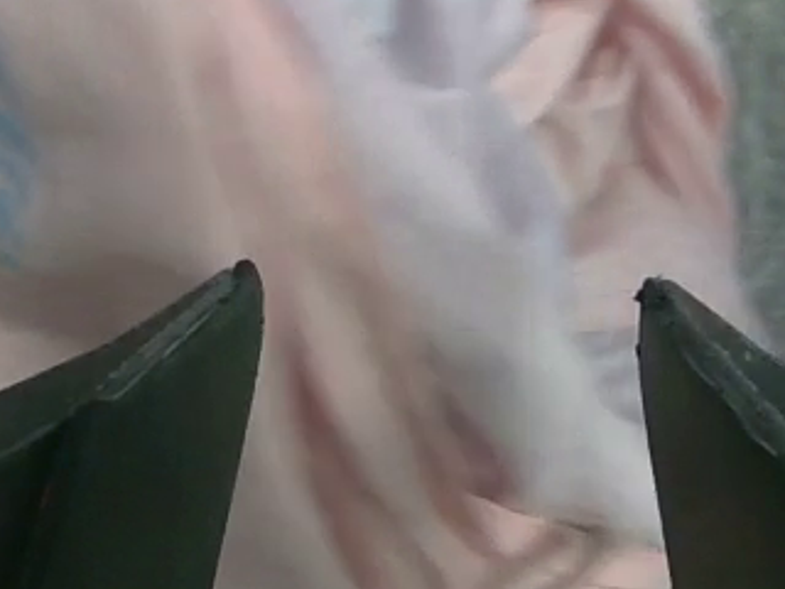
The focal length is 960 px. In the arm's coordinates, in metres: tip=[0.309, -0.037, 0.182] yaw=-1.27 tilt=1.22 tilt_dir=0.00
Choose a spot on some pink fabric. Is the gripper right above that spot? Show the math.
Pink fabric: at (155, 123)
Where the gripper would land: (94, 343)
Error right in the picture ≈ -0.022 m, ignoring height (the point only appears right of the landing spot because of the viewpoint)
Error up in the picture ≈ 0.039 m
Picture right, in the arm's axes = (cos(yaw), sin(yaw)) = (cos(-1.27), sin(-1.27)) = (0.296, -0.955)
Picture up, in the arm's axes = (-sin(yaw), cos(yaw)) = (0.955, 0.296)
Move = error right × picture right + error up × picture up = -0.022 × (0.296, -0.955) + 0.039 × (0.955, 0.296) = (0.031, 0.033) m
Goal = tip + move = (0.309, -0.037) + (0.031, 0.033) = (0.340, -0.004) m
Length of the move = √(0.031² + 0.033²) = 0.045 m
Lined up (within 0.02 m)? 0.045 ≥ 0.02, so no
